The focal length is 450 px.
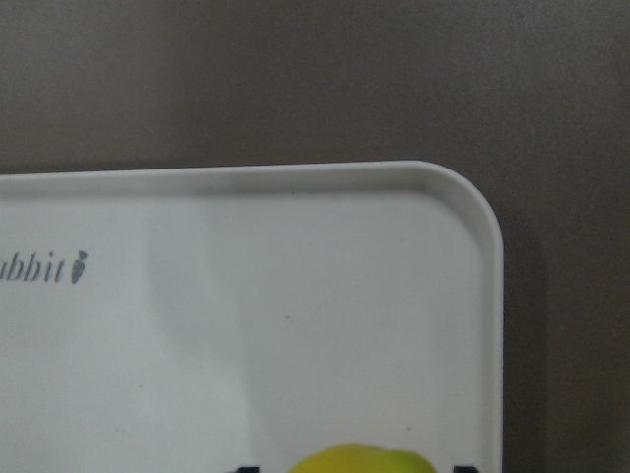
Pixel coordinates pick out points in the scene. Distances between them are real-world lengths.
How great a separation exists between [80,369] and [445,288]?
0.180 m

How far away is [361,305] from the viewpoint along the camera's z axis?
19.0cm

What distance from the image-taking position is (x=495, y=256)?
0.166 metres

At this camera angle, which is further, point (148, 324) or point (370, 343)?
point (148, 324)

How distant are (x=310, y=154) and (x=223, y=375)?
10.7 centimetres

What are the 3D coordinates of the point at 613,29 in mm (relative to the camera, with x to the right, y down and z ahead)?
(111, -77, 169)

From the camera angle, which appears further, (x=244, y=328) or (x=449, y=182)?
(x=244, y=328)

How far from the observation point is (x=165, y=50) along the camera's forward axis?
21.9cm

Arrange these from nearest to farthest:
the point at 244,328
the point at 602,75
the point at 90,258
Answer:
the point at 602,75, the point at 244,328, the point at 90,258

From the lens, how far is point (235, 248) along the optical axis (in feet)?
0.675

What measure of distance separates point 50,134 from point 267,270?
0.139 metres

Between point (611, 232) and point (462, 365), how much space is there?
2.93 inches

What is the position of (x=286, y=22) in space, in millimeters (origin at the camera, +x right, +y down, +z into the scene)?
(-13, -95, 203)

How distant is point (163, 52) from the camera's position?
0.219 meters

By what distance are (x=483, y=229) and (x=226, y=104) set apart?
0.411 ft

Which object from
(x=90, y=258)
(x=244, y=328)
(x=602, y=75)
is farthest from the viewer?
(x=90, y=258)

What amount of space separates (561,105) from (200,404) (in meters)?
0.197

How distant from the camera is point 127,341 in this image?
0.719ft

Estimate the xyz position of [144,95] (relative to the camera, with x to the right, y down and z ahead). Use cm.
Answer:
(-8.4, -6.8, 22.2)

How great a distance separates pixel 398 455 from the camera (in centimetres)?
17.8

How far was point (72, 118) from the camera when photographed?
23.2 cm

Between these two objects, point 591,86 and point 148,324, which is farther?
point 148,324

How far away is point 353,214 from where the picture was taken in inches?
7.56
